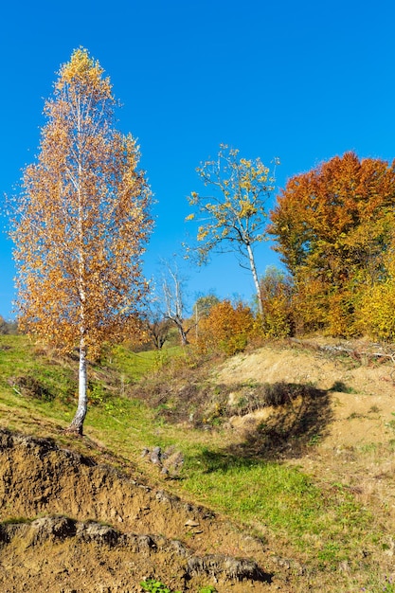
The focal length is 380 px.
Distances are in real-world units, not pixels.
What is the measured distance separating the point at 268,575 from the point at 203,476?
20.7 ft

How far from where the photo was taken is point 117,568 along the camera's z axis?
648 cm

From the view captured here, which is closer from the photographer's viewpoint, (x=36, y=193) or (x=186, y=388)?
(x=36, y=193)

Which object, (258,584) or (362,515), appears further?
(362,515)

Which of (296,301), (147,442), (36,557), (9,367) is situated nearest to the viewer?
(36,557)

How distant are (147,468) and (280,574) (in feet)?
22.9

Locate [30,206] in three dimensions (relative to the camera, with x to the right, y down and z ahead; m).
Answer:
(-5.32, -2.85, 12.11)

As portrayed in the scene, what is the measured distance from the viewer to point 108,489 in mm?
8844

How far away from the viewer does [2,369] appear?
70.7 feet

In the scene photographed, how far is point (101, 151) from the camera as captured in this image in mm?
13312

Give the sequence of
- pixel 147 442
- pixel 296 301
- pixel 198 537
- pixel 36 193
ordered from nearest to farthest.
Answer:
pixel 198 537
pixel 36 193
pixel 147 442
pixel 296 301

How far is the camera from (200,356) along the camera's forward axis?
34594 millimetres

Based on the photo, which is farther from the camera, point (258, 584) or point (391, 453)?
point (391, 453)

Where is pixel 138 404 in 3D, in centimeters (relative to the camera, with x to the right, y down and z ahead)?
(-402, 743, 2603)

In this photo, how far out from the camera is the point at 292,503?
35.0 ft

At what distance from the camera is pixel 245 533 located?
879 cm

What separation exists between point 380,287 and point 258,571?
2170cm

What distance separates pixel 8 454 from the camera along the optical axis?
8.23 m

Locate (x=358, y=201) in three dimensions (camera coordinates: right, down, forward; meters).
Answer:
(15.90, -9.40, 37.50)

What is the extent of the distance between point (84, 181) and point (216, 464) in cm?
1136

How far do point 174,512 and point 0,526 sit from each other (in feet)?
12.2

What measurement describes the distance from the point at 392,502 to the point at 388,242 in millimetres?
27212

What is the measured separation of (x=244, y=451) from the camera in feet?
53.2
